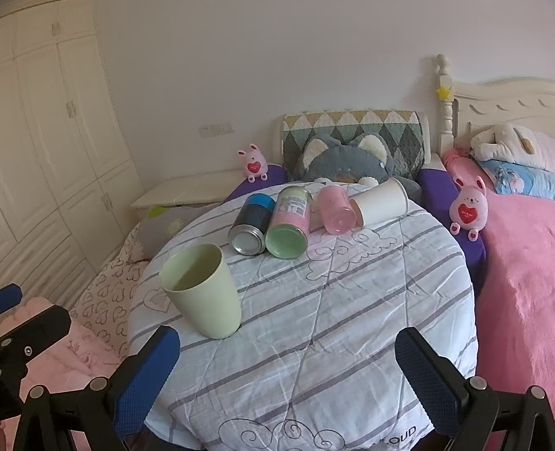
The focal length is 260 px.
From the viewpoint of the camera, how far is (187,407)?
22.1cm

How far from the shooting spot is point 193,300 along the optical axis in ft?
0.801

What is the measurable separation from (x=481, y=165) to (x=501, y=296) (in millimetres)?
707

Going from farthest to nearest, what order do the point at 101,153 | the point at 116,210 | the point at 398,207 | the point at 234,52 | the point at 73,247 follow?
the point at 116,210
the point at 101,153
the point at 73,247
the point at 234,52
the point at 398,207

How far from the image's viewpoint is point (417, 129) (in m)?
0.982

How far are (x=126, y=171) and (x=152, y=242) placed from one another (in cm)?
105.1

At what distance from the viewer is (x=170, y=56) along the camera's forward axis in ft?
4.371

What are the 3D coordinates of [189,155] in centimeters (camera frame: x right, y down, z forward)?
(-62.2, -51.2, 172.5)

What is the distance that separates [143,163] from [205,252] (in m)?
2.018

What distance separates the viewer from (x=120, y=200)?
1.866m

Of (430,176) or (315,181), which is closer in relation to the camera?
(430,176)

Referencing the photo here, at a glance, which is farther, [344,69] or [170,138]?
[170,138]

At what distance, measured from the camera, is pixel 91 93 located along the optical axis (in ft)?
4.809

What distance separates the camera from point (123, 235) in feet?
6.277

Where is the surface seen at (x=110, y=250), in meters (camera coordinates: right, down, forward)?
(-1.361, 0.165, 1.784)

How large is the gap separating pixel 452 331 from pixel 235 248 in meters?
0.344

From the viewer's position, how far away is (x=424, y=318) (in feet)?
0.826

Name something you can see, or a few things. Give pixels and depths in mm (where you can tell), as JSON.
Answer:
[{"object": "pink cup", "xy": [335, 210], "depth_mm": 412}, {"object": "white cup", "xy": [381, 207], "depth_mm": 411}, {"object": "pink-green cup", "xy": [290, 223], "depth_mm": 379}, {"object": "dark can", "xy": [251, 225], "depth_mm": 406}, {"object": "pink bed", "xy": [550, 288]}]
